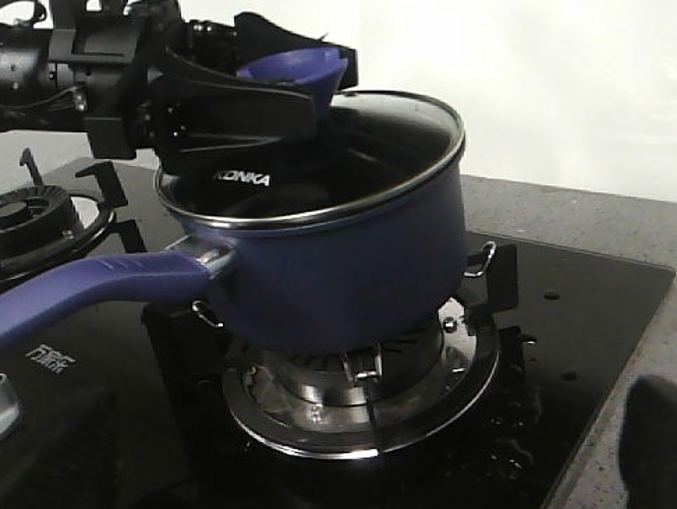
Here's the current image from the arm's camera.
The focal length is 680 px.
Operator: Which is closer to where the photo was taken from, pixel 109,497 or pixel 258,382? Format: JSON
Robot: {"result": "pixel 109,497"}
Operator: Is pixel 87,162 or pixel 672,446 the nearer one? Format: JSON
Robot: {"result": "pixel 672,446"}
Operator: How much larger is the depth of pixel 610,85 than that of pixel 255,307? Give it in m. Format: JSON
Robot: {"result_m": 0.183}
